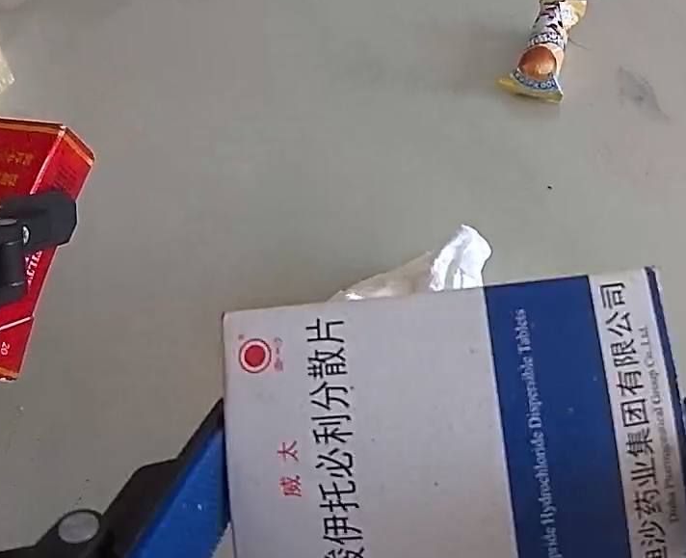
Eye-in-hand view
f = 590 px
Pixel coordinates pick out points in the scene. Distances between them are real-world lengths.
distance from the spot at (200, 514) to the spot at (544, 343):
0.068 m
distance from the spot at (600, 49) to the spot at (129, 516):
0.410 m
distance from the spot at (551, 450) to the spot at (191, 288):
0.226 m
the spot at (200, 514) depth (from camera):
0.095 m
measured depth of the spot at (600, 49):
0.369 m
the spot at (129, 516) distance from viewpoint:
0.082 m
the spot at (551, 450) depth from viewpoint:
0.094 m
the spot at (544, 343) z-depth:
0.100 m
